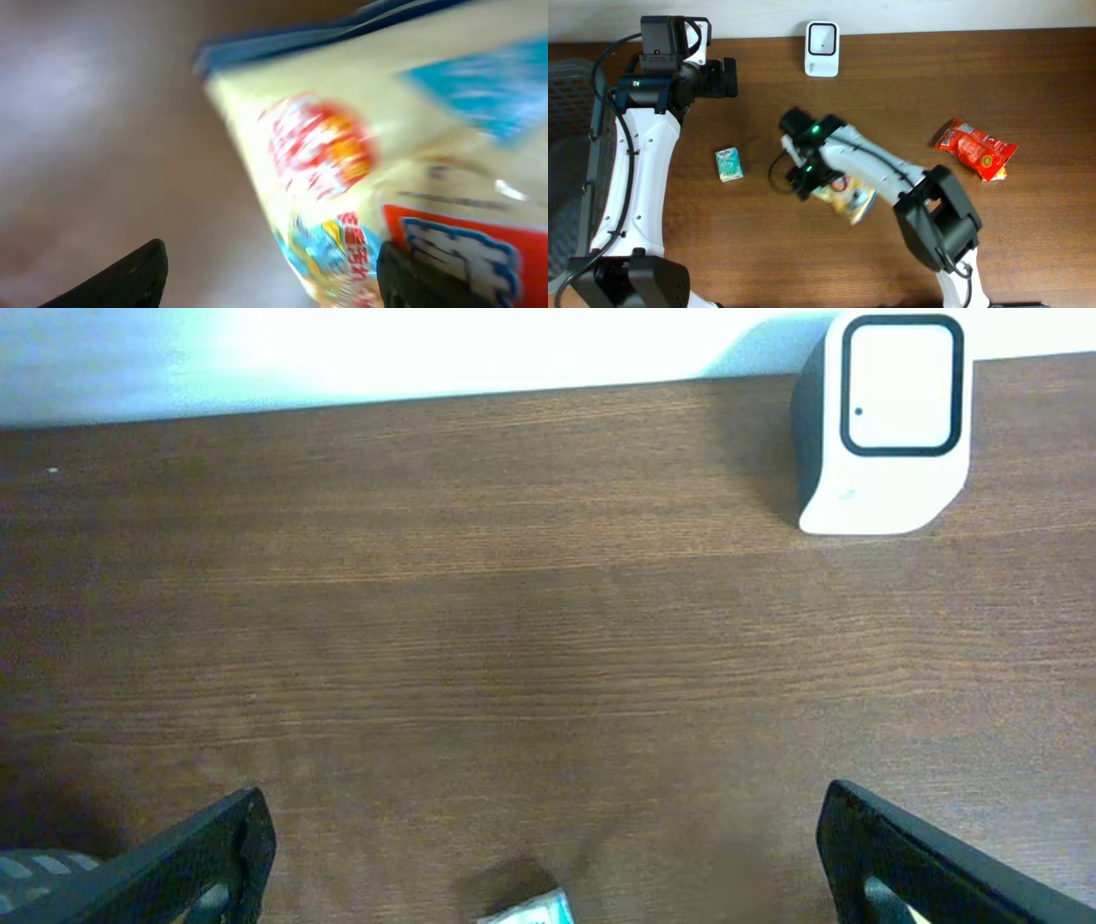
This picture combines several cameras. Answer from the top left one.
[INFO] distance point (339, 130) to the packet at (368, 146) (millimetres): 10
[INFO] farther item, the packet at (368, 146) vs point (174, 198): point (174, 198)
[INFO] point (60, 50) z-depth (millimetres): 123
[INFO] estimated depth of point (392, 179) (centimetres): 8.6
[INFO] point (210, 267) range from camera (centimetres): 15.9
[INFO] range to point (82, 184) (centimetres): 15.2
